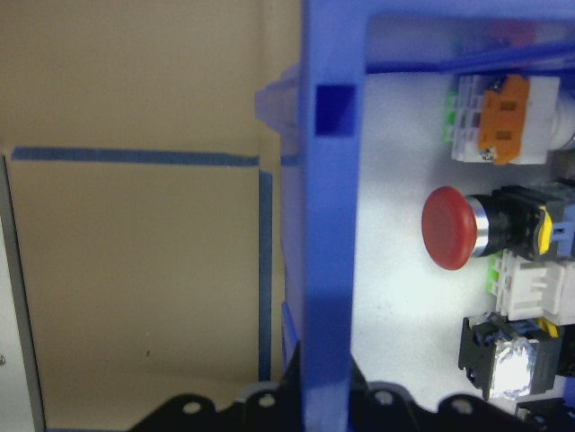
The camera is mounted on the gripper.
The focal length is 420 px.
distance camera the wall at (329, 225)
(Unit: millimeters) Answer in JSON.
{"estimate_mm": 94}

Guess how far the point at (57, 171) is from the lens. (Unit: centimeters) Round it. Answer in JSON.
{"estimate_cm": 31}

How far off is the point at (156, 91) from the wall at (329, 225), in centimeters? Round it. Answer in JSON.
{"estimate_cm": 24}

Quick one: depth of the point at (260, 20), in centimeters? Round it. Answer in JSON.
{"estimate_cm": 28}

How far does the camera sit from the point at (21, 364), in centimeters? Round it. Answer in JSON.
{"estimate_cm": 35}

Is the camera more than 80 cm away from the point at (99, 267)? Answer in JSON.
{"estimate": false}

